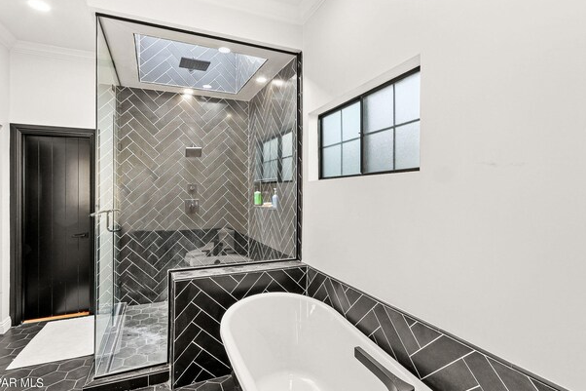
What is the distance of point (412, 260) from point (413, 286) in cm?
12

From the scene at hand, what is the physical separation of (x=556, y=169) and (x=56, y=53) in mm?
4266

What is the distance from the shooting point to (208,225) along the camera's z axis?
3.26 metres

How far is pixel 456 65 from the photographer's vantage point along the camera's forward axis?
4.19ft

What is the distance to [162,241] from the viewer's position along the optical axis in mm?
3190

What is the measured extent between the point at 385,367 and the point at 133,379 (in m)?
1.78

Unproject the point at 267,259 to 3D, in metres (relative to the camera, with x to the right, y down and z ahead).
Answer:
(-0.25, 0.62, 2.92)

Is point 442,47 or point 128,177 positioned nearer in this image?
point 442,47

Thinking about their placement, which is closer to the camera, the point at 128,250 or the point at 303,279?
the point at 303,279

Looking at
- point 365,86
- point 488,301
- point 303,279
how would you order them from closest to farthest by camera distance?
point 488,301
point 365,86
point 303,279

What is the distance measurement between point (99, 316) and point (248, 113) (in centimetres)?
236

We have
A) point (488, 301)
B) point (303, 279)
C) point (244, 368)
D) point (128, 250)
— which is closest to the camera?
point (488, 301)

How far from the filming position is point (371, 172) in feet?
6.45

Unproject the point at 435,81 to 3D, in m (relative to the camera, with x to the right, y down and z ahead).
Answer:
(0.65, -0.52, 1.37)

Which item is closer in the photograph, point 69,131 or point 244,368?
point 244,368

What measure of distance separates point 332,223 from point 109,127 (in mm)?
2066

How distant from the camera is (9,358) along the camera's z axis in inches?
98.0

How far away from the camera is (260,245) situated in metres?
3.16

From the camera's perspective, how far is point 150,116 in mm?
3125

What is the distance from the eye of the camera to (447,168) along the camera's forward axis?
132cm

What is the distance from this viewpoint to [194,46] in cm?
282

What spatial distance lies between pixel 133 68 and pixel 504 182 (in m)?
3.11

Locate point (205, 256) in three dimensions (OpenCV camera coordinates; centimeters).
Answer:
(-90, 63, 309)
